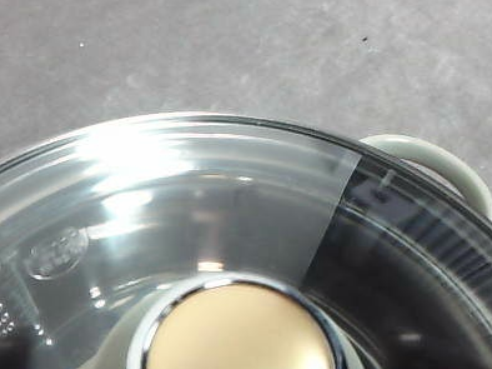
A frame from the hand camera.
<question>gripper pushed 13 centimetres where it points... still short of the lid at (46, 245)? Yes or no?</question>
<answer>No.</answer>
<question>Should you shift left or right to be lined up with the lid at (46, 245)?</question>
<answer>Left.</answer>
